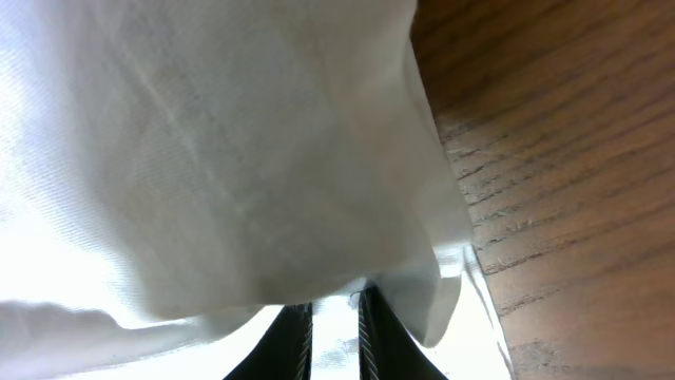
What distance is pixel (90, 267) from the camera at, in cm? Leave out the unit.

9.0

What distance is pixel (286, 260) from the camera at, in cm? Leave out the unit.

8.6

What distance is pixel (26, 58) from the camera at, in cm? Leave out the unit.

6.4

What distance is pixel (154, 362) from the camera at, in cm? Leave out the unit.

11.8

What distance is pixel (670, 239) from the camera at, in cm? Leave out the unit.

8.1

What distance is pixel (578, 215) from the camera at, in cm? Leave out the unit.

7.9

